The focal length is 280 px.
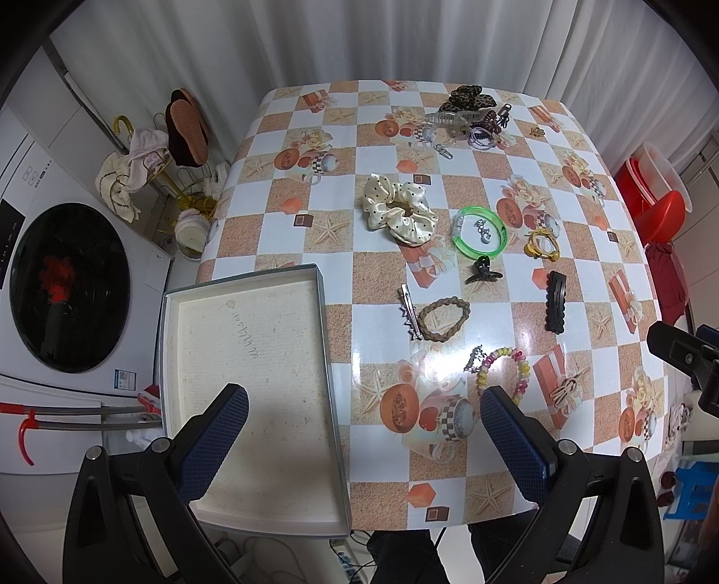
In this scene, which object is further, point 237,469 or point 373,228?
point 373,228

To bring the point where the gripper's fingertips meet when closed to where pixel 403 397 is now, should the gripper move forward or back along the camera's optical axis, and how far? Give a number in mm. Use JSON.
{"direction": "forward", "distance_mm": 151}

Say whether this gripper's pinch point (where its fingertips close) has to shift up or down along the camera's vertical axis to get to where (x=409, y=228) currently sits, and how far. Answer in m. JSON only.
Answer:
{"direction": "up", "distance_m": 0.128}

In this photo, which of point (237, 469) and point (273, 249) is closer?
point (237, 469)

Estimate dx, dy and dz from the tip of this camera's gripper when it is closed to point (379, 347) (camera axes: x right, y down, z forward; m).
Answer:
(0.018, 0.010, 0.168)

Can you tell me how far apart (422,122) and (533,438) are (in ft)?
1.653

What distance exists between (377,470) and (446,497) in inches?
3.35

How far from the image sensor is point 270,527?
0.223 metres

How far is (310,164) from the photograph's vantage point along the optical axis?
382 mm

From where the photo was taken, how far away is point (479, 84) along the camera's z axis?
543mm

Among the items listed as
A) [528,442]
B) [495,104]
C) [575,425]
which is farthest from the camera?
[495,104]

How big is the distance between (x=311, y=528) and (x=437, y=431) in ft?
0.582

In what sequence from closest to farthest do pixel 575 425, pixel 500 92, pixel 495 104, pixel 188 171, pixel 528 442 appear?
pixel 528 442 → pixel 575 425 → pixel 495 104 → pixel 500 92 → pixel 188 171

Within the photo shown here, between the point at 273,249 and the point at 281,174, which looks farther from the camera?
the point at 281,174

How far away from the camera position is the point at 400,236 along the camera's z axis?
0.321 m

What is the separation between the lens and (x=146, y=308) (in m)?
0.815

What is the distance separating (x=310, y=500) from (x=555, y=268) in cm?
42.2

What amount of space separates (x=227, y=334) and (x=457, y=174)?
38.5 centimetres

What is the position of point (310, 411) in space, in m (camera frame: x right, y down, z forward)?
(-0.056, 0.111, 0.276)

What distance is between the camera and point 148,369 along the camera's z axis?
0.801 meters

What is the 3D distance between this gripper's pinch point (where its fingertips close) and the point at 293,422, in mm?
184

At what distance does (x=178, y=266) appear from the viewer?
3.252 feet

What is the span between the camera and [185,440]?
69 mm

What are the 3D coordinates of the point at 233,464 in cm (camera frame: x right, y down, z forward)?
(-15.0, 18.3, 25.9)

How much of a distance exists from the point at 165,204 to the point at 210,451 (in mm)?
1539

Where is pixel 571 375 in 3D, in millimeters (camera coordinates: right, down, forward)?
(264, 87, 270)

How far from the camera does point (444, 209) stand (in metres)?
0.347
